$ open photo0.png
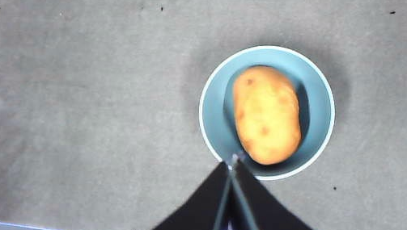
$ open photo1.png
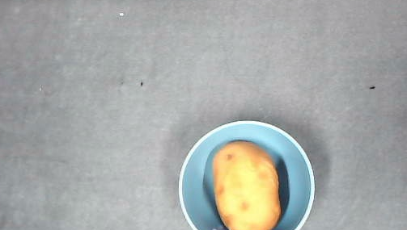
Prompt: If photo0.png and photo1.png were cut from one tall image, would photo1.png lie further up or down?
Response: Up.

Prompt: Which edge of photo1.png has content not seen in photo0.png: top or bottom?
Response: Top.

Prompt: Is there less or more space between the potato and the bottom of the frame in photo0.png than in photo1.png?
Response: More.

